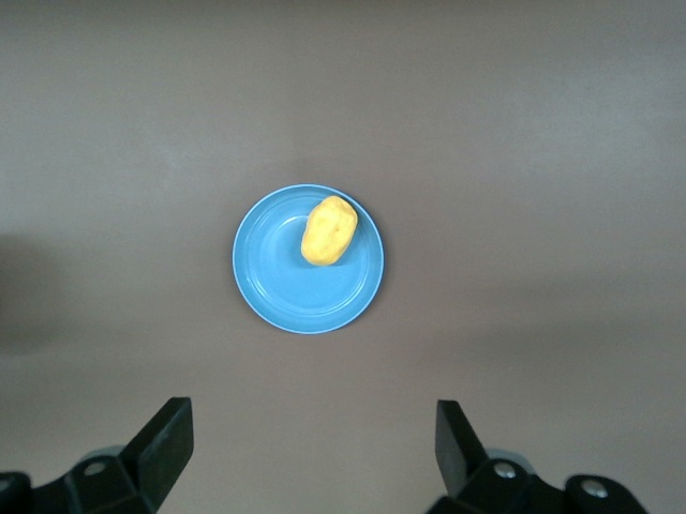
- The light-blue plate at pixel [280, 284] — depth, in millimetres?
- It's roughly 567 mm from the lens.
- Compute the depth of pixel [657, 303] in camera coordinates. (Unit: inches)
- It's roughly 22 in from the lens.
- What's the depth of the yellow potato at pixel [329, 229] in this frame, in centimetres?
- Estimated at 51 cm.
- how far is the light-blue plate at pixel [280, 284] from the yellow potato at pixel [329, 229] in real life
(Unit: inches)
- About 4 in.
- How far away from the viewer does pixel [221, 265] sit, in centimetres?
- About 58 cm.
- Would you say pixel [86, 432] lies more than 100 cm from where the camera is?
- no
